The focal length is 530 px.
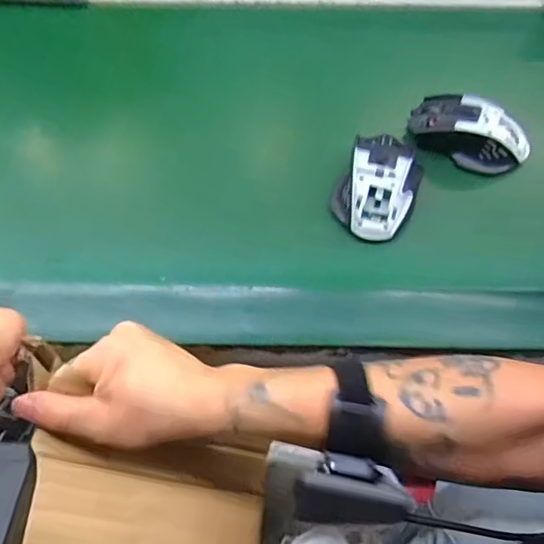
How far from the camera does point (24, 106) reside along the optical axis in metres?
0.623

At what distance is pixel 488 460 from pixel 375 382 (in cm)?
8.1

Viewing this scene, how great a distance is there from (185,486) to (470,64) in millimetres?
553

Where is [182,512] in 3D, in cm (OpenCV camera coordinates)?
(-6.1, 16.5, 36.5)

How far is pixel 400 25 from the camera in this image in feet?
2.051

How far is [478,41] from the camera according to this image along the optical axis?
626 millimetres

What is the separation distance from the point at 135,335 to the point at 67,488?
10.3 centimetres

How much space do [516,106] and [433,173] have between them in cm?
19.7

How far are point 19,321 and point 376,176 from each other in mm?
312

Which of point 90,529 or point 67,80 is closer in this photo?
point 90,529

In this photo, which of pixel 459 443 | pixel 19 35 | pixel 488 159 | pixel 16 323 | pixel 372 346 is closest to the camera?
pixel 459 443

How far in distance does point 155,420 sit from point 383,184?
284mm

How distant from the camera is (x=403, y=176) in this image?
47.6cm

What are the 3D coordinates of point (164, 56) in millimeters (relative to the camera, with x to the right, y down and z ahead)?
(-131, -261, 651)

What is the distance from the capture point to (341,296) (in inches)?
18.09

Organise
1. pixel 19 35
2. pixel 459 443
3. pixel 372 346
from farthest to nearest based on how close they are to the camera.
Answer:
1. pixel 19 35
2. pixel 372 346
3. pixel 459 443

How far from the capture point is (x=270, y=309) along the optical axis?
17.58 inches

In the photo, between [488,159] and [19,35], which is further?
[19,35]

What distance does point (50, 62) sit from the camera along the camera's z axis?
0.644m

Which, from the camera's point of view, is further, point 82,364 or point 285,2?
point 285,2

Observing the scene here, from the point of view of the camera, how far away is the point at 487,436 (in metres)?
0.313

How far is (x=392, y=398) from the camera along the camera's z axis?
0.328 m

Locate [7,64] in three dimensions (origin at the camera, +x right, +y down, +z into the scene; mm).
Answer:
(-308, -241, 626)
